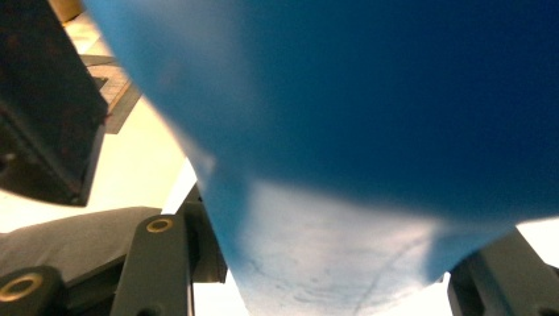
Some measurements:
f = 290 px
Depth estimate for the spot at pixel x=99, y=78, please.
62.8in
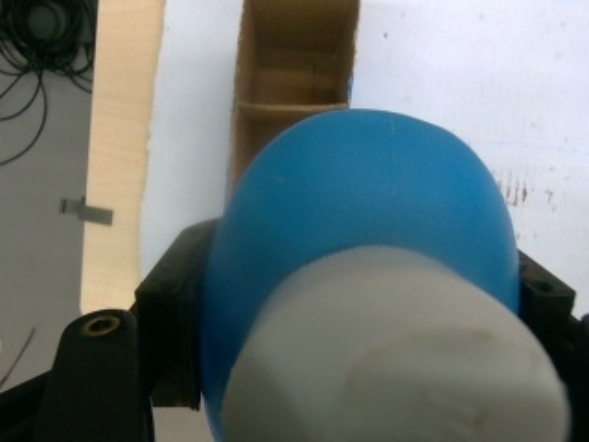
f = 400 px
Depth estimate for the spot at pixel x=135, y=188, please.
20.9in
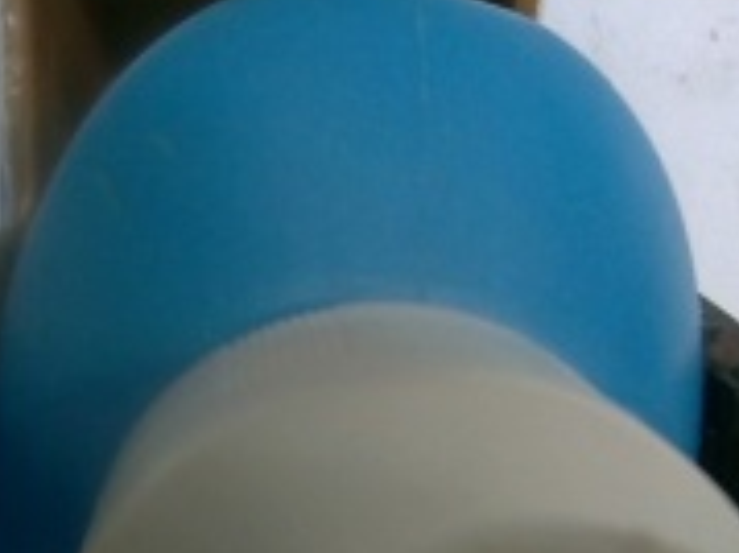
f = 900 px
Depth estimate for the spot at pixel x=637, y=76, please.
13.8in
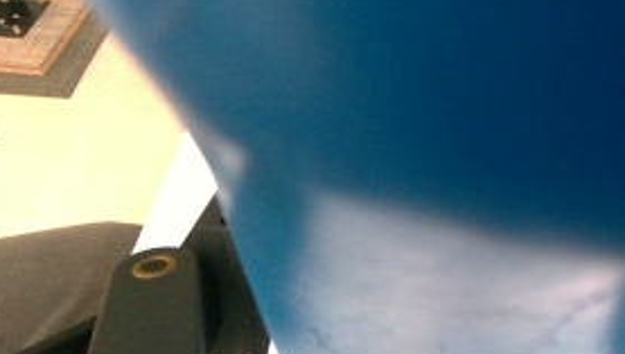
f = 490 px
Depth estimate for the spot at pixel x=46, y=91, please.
54.3in
